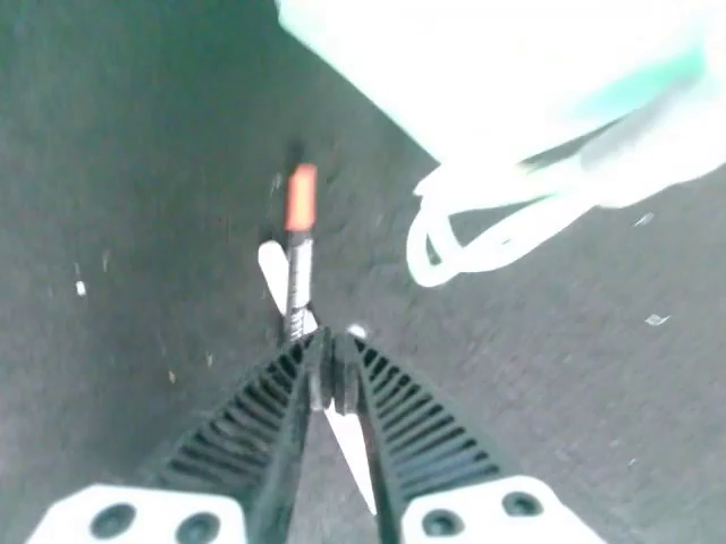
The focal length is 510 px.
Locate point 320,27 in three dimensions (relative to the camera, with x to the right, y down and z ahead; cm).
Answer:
(-2.8, -12.3, 25.8)

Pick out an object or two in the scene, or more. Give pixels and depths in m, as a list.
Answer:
- white pen (273, 273): 0.257 m
- orange-tipped pen (301, 243): 0.258 m

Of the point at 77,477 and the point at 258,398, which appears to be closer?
the point at 258,398

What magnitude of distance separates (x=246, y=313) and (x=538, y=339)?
158mm

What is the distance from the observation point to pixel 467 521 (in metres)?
0.074

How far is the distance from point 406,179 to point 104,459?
0.661 feet

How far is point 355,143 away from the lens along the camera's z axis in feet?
0.861

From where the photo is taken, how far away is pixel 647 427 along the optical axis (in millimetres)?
298

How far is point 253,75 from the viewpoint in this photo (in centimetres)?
25.2

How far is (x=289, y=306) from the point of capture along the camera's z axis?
258 mm

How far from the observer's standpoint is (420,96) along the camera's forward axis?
268 millimetres

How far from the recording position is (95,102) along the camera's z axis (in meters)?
0.240

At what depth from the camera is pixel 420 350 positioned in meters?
0.271

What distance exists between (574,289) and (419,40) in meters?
0.159

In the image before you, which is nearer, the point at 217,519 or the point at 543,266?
the point at 217,519

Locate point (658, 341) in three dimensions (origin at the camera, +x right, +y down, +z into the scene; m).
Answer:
(0.165, 0.040, 0.299)

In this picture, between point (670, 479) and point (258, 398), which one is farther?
point (670, 479)

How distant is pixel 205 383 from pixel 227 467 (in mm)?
173
